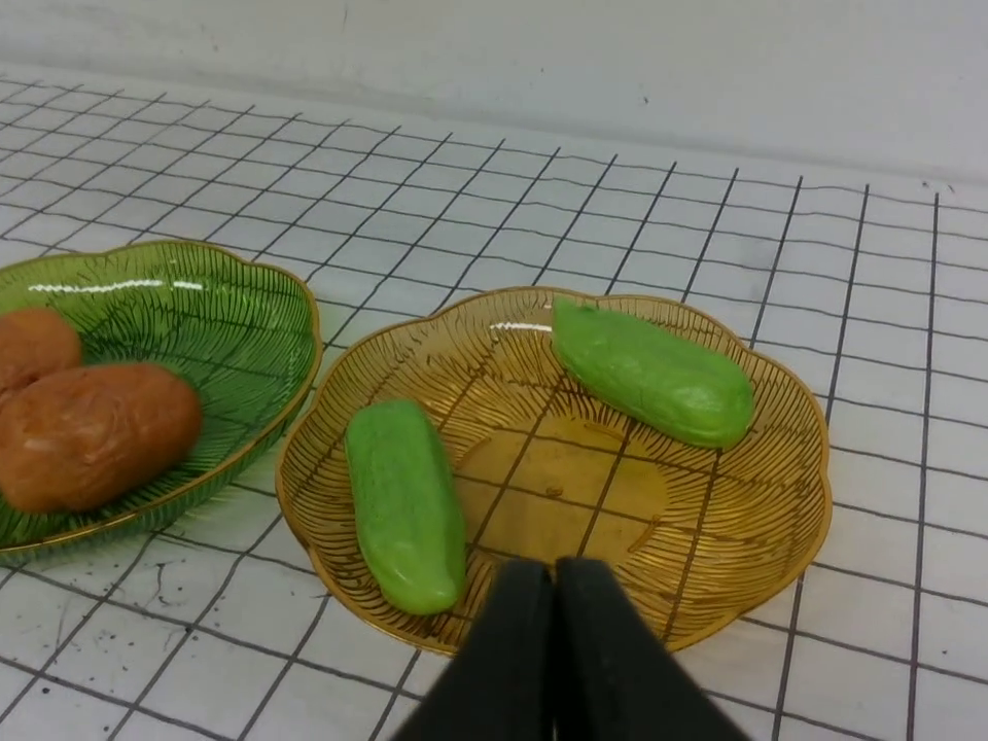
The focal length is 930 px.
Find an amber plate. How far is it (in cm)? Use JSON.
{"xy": [702, 521], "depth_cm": 43.9}
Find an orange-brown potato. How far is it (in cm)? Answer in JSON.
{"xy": [21, 346], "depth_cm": 46.0}
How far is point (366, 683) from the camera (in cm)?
37.7
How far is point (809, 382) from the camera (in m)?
0.52
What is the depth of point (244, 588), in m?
0.42
